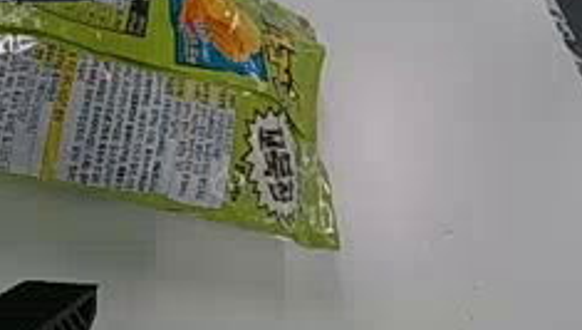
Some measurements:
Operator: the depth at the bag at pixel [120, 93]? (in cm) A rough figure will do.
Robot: 23 cm
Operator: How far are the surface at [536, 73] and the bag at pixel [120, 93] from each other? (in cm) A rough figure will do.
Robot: 38 cm
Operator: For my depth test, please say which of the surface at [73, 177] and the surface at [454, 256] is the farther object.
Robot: the surface at [454, 256]
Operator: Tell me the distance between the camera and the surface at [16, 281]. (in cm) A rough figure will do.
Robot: 23 cm
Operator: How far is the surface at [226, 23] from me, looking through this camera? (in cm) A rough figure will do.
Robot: 27 cm
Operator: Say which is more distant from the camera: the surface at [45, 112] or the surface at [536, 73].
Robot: the surface at [536, 73]
